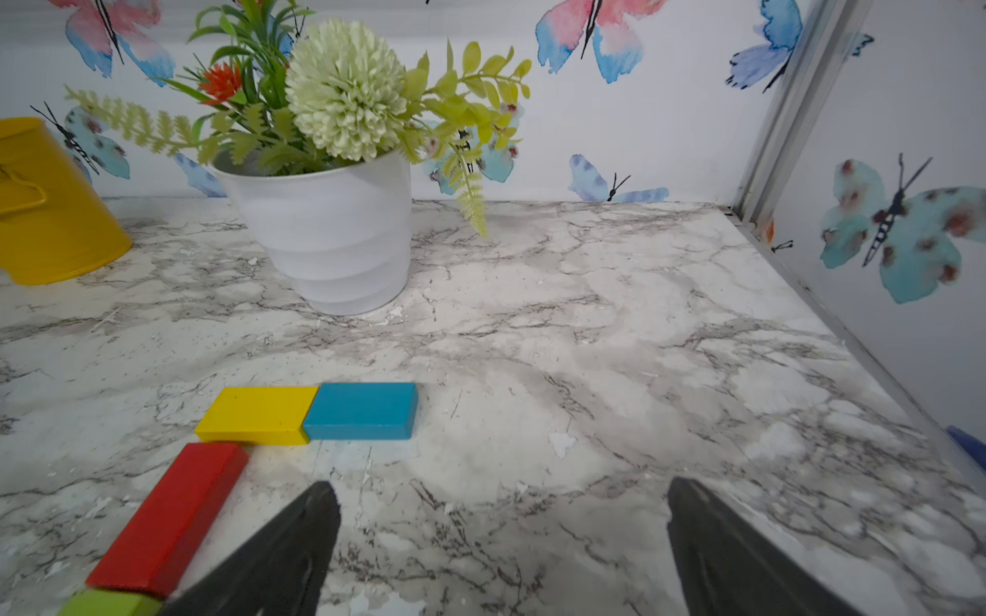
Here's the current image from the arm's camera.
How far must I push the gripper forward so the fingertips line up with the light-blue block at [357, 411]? 9.1cm.
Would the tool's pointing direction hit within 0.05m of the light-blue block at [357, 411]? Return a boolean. False
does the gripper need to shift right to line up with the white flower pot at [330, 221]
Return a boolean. False
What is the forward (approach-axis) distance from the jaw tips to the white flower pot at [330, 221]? 15.5cm.
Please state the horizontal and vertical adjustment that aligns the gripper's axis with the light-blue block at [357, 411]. 8.2cm to the left / 5.4cm down.
